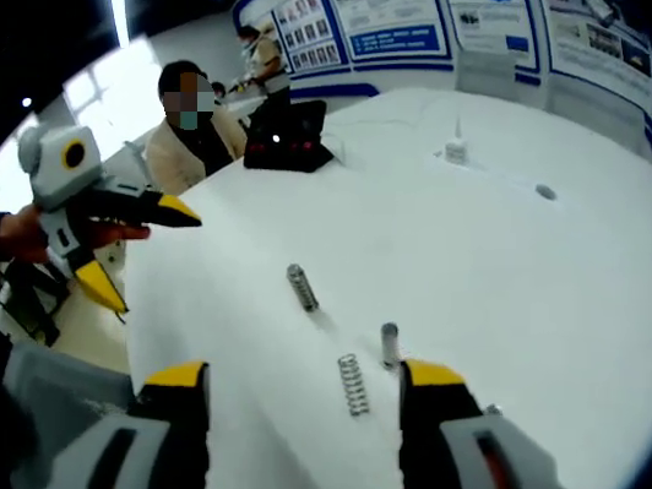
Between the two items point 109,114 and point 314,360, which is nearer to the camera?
point 314,360

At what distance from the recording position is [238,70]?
3.438m

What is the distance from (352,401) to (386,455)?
5.3cm

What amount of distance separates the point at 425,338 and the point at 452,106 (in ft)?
2.407

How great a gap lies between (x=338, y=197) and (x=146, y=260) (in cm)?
37.3

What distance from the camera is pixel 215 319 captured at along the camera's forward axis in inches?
10.47

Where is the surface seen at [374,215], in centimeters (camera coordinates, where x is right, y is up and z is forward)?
(6.4, 3.9, 33.6)

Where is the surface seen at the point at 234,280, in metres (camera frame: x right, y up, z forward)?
(-0.114, -0.045, 0.308)

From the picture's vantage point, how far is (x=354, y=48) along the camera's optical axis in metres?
2.077

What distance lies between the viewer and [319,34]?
7.289 ft

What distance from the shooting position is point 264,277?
29.9 cm

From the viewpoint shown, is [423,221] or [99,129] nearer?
[423,221]

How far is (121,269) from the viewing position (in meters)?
1.882

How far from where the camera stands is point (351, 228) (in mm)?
327

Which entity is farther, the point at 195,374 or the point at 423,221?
the point at 423,221

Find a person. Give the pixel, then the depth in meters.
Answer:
(194, 142), 0.795 meters

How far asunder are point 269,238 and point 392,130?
40.6cm

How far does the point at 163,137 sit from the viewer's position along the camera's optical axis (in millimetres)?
729
